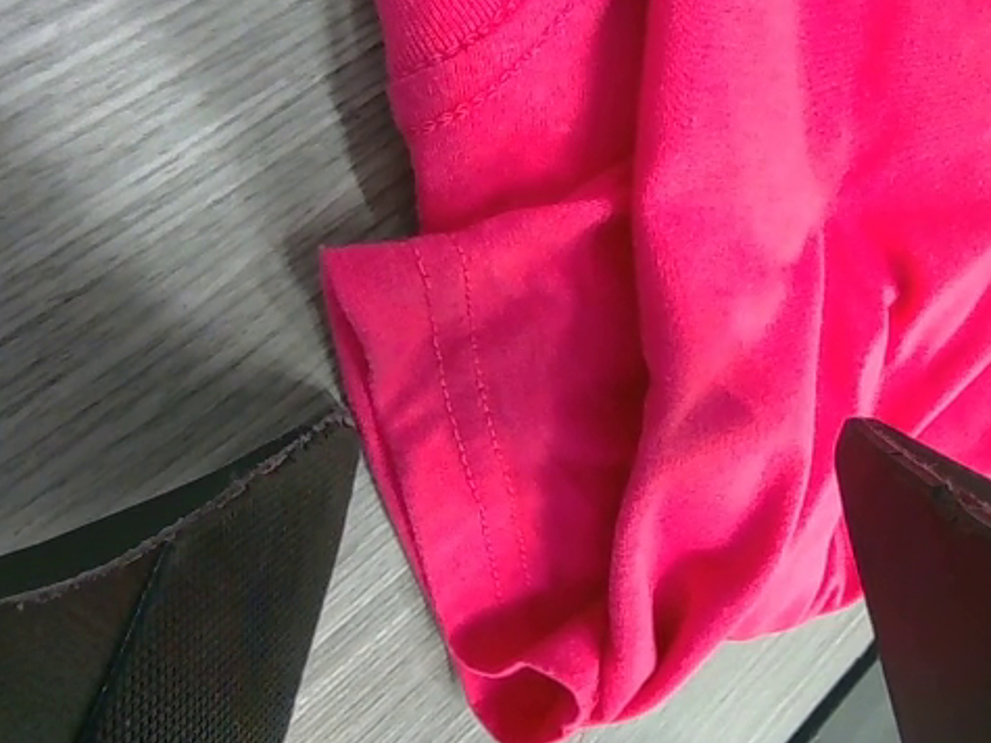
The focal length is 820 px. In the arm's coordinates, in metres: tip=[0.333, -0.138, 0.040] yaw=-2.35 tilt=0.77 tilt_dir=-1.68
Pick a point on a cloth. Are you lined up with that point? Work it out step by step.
Cloth: at (770, 105)
Spot straight below the gripper: (559, 400)
Gap right in the picture ≈ 0.043 m
Gap up in the picture ≈ 0.053 m
Picture right, in the arm's axes = (cos(yaw), sin(yaw)) = (cos(-2.35), sin(-2.35)) = (-0.703, -0.711)
Picture up, in the arm's axes = (-sin(yaw), cos(yaw)) = (0.711, -0.703)
Move = gap right × picture right + gap up × picture up = 0.043 × (-0.703, -0.711) + 0.053 × (0.711, -0.703) = (0.007, -0.068) m
Target = tip + move = (0.333, -0.138) + (0.007, -0.068) = (0.340, -0.206) m
Distance to move = √(0.007² + (-0.068)²) = 0.068 m
Lined up (within 0.02 m)? 0.068 ≥ 0.02, so no
